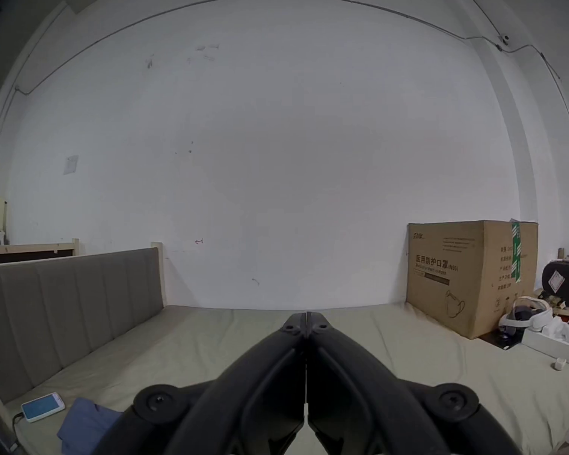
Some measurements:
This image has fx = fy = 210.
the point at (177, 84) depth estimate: 121.6 cm
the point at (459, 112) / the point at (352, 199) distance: 129.4 cm
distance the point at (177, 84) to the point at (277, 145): 94.7 cm
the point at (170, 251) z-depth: 119.0 cm
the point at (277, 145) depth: 119.4 cm
